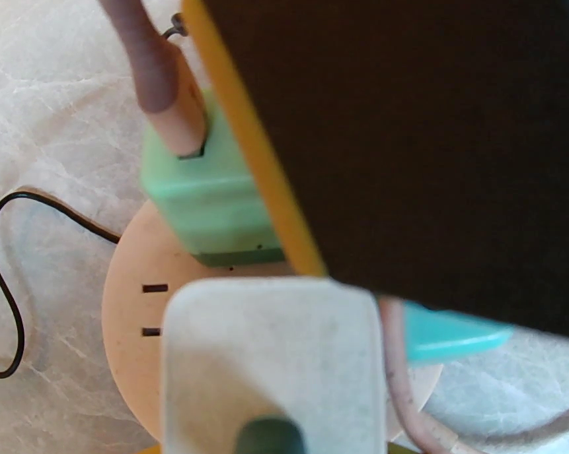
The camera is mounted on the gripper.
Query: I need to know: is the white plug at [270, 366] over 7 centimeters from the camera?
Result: No.
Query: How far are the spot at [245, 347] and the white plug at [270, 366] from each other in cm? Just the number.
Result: 0.4
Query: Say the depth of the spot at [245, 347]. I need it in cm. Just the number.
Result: 5.8
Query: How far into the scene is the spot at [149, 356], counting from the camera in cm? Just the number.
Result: 11.8
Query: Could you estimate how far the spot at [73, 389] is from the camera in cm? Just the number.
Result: 14.7
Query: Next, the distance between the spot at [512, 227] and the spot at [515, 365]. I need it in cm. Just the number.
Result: 13.6
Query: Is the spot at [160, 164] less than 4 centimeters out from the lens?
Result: No.
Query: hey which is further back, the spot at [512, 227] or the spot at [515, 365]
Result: spot at [515, 365]
